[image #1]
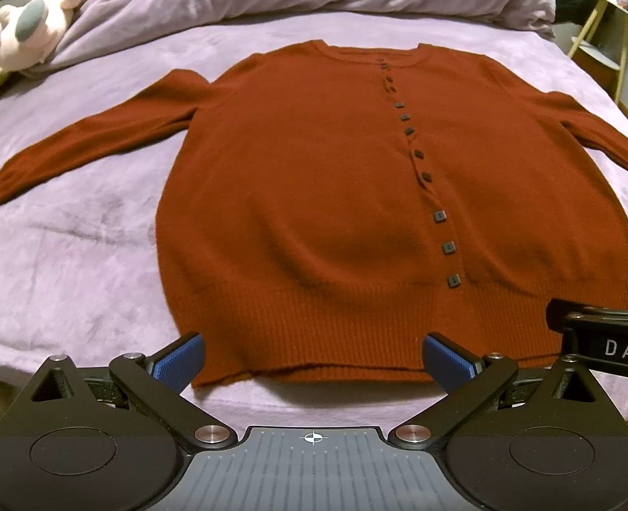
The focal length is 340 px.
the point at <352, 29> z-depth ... 54.5 cm
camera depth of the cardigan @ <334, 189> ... 28.8 cm
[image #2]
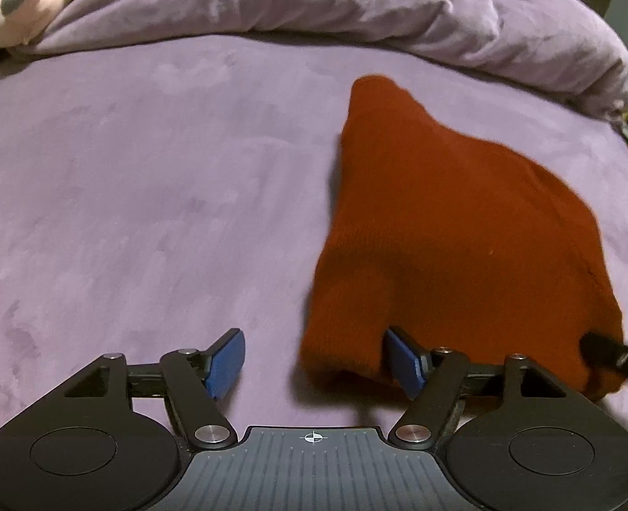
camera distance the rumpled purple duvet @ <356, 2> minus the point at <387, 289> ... 27.5 cm
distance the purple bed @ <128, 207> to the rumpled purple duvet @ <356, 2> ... 47.1 cm
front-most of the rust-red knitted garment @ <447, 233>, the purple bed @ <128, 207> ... the rust-red knitted garment
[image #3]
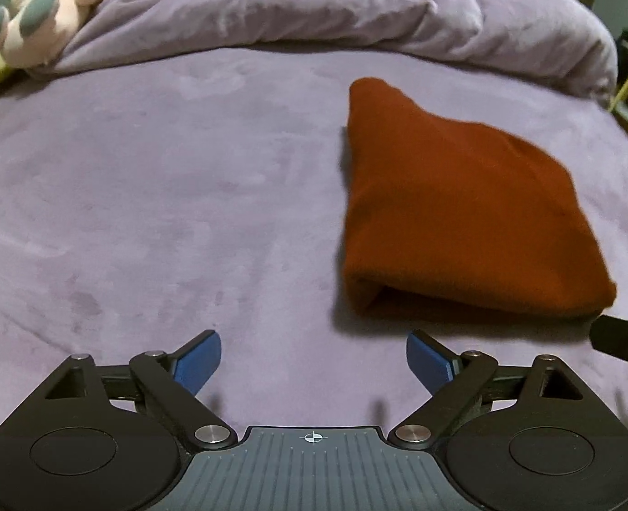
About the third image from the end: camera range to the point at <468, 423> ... 6.1 cm
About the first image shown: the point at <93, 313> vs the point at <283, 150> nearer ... the point at <93, 313>
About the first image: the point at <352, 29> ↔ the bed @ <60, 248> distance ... 60.6 cm
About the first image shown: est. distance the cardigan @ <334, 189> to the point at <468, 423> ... 24.6 cm
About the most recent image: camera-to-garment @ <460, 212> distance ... 20.9 cm
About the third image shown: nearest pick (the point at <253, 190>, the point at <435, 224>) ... the point at <435, 224>
